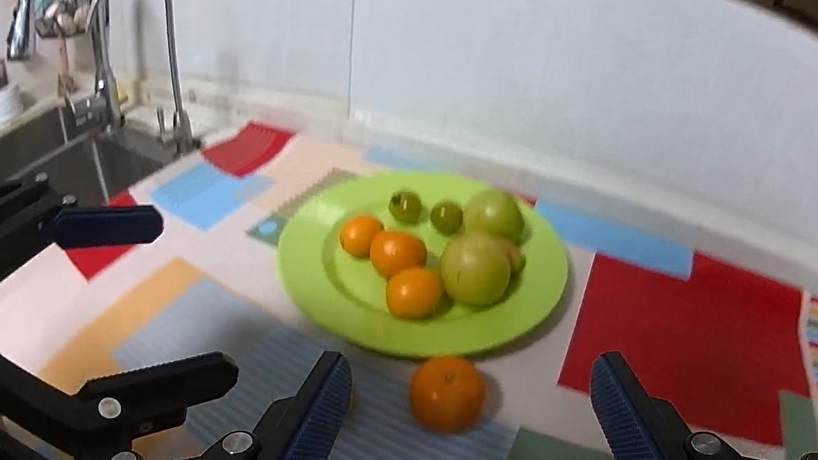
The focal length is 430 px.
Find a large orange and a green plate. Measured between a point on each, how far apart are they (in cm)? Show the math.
Large orange: at (393, 249), depth ≈ 28.3 cm
Green plate: at (339, 290), depth ≈ 28.4 cm
Offset in the image plane ≈ 4.8 cm
Depth offset = 28.4 − 28.3 = 0.1 cm
Distance = √(offset in the image plane² + depth offset²) = √(4.8² + 0.1²) = 4.8 cm
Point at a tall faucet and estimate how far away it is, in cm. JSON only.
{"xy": [180, 127], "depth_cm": 44.6}
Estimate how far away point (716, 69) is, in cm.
29.7
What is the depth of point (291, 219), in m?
0.323
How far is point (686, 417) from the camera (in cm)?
23.4
